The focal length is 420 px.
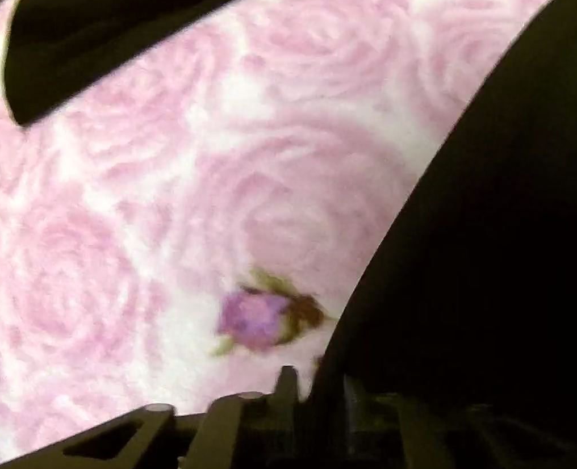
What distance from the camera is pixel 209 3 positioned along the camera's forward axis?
1.024 feet

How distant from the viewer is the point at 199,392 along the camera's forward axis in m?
0.233

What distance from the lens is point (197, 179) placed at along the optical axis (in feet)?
0.892

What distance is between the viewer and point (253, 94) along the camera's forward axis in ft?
0.935

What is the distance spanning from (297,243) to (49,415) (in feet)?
0.675

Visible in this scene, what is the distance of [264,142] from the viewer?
0.899 feet

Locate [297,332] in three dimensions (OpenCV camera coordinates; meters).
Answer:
(0.005, 0.055, 0.236)

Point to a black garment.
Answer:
(557, 254)

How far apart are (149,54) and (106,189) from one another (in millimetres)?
116

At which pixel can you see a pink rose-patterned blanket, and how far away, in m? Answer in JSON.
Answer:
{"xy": [159, 197], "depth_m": 0.272}

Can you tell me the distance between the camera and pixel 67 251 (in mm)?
270

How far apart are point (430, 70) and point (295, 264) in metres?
0.168

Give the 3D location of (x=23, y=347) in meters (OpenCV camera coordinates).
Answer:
(-0.191, 0.074, 0.256)

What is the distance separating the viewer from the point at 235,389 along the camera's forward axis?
9.10 inches

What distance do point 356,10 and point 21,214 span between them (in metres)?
0.299

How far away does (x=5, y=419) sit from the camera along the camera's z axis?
244 mm
